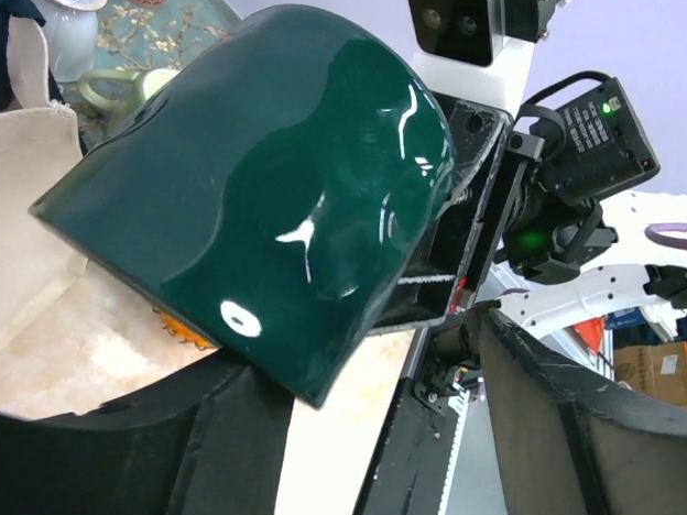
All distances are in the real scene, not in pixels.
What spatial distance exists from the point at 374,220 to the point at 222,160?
36mm

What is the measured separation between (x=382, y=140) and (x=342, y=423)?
529mm

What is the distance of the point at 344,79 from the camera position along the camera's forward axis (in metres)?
0.112

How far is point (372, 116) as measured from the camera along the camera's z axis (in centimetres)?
11.2

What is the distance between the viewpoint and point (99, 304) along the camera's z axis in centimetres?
47.2

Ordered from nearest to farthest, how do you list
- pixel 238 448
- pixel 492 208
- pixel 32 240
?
1. pixel 238 448
2. pixel 492 208
3. pixel 32 240

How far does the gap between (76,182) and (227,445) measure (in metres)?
0.064

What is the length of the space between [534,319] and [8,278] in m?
0.537

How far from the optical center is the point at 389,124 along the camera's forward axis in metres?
0.114

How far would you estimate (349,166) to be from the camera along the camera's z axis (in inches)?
4.30

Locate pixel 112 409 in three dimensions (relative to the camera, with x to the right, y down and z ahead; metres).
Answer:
(-0.035, 0.023, 0.075)

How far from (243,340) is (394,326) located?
11.9cm

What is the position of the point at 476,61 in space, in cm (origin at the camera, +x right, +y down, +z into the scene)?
(6.0, -8.9, 21.0)

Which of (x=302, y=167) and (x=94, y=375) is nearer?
(x=302, y=167)

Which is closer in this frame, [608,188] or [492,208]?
[492,208]

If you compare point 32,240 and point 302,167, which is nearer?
point 302,167

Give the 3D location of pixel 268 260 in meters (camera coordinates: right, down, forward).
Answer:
(-0.016, 0.001, 0.102)

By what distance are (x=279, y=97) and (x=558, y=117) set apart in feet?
0.667

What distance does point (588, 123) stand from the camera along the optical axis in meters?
0.243

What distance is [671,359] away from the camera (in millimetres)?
2694

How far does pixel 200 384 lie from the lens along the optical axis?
0.089 metres

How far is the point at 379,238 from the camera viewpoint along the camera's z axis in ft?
0.372

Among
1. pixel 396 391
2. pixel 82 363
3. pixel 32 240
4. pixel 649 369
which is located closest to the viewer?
pixel 32 240
